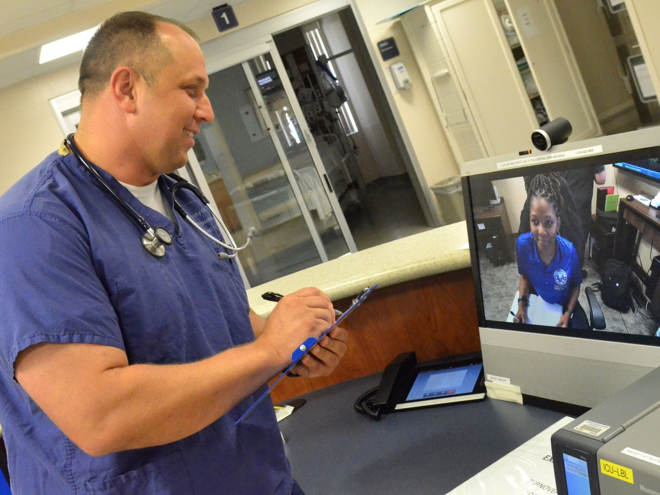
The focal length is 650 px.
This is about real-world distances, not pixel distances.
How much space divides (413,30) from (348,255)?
15.8 feet

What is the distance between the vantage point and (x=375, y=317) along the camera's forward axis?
5.49 ft

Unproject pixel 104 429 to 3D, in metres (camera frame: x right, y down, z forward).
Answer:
(-0.27, 0.21, 0.76)

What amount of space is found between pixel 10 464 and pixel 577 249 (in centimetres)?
95

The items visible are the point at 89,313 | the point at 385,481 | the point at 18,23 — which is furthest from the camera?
the point at 18,23

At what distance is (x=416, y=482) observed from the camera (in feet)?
3.73

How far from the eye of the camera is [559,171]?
1.08 meters

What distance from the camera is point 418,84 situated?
642 centimetres

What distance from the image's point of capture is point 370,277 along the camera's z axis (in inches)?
64.0

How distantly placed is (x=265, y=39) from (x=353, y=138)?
3753 mm

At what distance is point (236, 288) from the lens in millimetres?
1144

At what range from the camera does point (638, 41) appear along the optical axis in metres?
5.10

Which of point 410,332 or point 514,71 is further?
point 514,71

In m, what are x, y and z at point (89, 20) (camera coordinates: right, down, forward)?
(-1.76, -1.66, 4.73)

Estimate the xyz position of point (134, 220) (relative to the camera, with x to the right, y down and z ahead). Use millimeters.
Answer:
(-295, -41, 978)

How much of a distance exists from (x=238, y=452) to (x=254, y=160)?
17.2ft

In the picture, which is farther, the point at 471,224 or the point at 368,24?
the point at 368,24

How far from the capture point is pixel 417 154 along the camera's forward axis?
6456mm

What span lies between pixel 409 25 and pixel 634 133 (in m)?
5.68

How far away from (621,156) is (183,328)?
0.70 m

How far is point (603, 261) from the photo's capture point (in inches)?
40.3

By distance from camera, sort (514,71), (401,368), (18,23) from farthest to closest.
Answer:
(514,71) > (18,23) > (401,368)

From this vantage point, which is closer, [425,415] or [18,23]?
[425,415]
